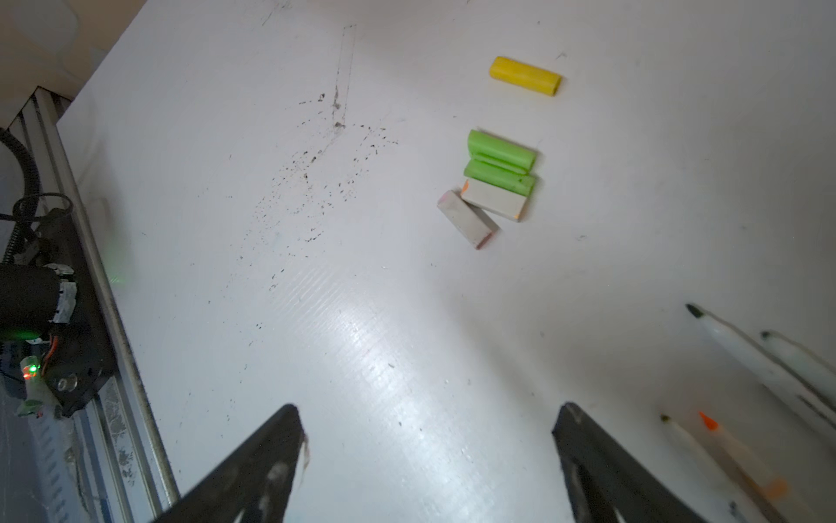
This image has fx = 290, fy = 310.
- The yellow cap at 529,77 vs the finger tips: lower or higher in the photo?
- Higher
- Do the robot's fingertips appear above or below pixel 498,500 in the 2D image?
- Above
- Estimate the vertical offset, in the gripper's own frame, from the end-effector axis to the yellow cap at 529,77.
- 9.7 centimeters up
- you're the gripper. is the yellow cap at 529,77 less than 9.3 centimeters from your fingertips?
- No
